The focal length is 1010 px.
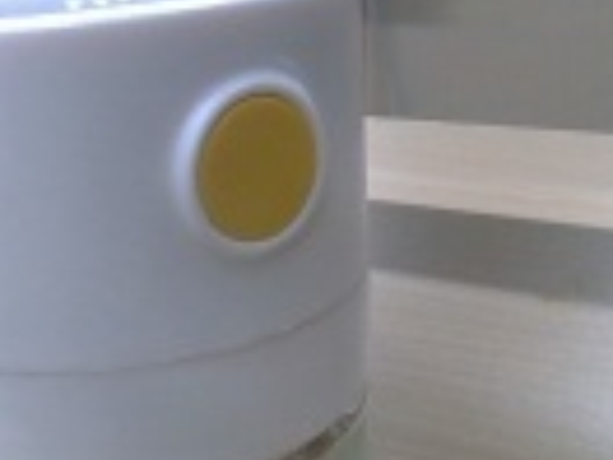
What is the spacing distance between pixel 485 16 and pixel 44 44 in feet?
5.793

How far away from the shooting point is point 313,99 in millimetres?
94

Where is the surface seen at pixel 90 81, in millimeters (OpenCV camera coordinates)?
(-18, -12, 82)

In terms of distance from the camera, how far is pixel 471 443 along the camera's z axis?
0.286m

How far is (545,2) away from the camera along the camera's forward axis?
1.736m

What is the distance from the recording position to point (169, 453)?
0.097 m

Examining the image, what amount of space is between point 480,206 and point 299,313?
39.0cm

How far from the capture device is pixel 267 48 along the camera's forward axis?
0.292 feet

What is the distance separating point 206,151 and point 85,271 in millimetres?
15

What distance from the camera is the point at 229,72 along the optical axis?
0.087m

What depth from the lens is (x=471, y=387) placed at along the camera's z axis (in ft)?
1.040

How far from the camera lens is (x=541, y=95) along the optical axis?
5.867 ft

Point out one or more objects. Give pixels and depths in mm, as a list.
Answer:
- yellow button (257, 164): 90 mm

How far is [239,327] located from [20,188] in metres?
0.024

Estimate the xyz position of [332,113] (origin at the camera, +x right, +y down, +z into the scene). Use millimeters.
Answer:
(2, -11, 97)
